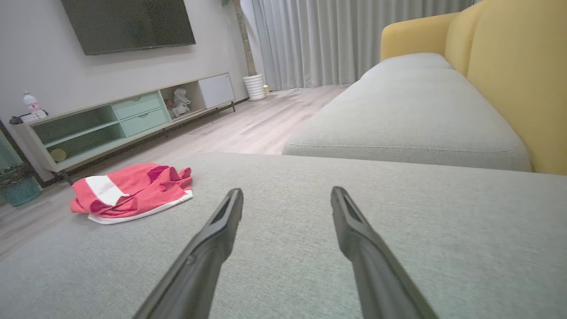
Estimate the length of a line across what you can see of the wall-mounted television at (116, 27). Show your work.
True size ≈ 116.9 cm
Opposite edges: (72, 27), (191, 27)
Size in pixels = 191 − 72 = 119 px
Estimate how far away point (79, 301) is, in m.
0.21
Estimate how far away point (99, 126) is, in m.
1.69
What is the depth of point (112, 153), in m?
2.03
